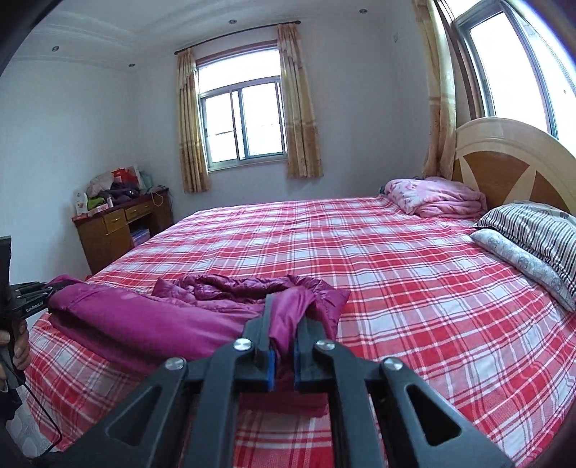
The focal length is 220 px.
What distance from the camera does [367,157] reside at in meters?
2.080

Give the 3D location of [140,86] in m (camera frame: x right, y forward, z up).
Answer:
(-1.973, 2.003, 2.229)

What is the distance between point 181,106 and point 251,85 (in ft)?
2.818

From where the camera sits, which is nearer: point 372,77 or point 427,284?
point 427,284

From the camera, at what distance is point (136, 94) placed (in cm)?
204.7

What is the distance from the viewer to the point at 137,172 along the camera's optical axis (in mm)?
2228

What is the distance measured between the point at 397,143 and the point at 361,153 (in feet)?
1.458

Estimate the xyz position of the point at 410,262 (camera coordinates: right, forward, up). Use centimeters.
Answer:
(35.9, 53.8, -4.6)

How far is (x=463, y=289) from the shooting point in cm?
37.9

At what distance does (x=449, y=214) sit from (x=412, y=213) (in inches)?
7.79

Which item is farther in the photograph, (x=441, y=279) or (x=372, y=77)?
(x=372, y=77)

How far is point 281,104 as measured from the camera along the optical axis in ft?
6.770

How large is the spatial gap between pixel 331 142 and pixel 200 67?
1.927 m

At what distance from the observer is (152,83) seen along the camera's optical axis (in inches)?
78.34

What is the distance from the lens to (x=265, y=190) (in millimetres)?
2397

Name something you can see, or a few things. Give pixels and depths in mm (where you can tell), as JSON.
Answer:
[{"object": "pink quilt", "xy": [436, 197], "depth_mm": 873}, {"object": "wooden headboard", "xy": [504, 165]}, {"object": "striped pillow", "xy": [533, 223]}]

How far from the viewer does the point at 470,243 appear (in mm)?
575

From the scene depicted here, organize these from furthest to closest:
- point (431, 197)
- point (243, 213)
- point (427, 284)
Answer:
point (243, 213) > point (431, 197) > point (427, 284)
